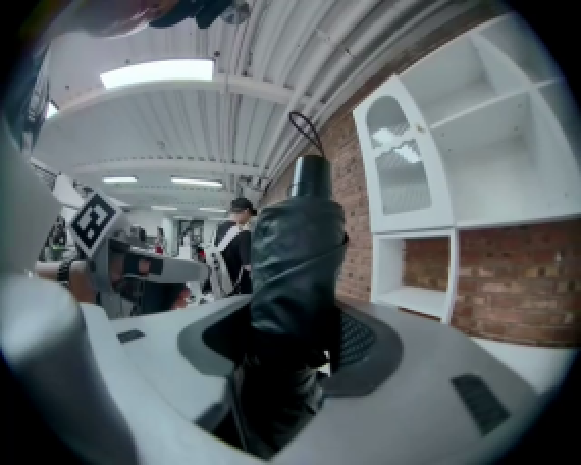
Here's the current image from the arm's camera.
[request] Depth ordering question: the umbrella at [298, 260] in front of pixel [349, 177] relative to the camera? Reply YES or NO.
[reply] YES
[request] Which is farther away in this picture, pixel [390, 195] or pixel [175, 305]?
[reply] Pixel [390, 195]
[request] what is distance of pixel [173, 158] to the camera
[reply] ~2250 millimetres
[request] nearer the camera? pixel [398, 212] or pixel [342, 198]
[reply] Pixel [398, 212]
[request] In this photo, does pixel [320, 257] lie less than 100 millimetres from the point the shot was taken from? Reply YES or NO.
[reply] YES
